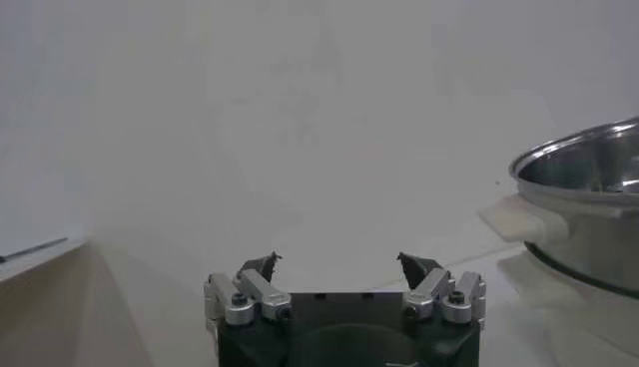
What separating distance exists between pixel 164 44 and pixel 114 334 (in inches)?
22.21

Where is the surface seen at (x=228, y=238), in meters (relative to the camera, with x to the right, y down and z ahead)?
(-0.174, 0.100, 0.613)

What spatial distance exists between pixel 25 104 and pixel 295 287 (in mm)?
567

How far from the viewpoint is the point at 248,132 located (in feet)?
1.882

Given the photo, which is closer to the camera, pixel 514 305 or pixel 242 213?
pixel 514 305

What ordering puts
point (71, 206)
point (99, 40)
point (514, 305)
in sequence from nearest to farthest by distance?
1. point (514, 305)
2. point (99, 40)
3. point (71, 206)

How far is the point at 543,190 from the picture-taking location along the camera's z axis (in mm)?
271

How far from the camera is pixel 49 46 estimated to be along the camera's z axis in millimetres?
533

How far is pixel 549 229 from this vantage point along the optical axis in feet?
0.859

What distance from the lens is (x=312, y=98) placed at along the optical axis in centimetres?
56.6

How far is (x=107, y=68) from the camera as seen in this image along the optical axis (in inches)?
21.41

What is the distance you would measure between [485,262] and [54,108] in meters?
0.808

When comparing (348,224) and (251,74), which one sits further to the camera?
(348,224)

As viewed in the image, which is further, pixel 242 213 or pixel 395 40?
pixel 242 213

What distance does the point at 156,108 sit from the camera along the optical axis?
1.837 ft

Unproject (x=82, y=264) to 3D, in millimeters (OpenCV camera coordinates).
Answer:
(-451, 151, 614)

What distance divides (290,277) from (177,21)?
490 millimetres

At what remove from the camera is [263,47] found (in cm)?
54.6

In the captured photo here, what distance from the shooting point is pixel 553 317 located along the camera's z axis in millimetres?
326

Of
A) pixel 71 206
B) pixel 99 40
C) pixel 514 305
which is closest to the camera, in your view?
pixel 514 305

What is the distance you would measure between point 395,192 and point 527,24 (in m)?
0.361

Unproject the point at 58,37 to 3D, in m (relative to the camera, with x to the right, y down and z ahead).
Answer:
(-0.429, -0.241, 0.531)

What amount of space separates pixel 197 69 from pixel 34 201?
0.382 m
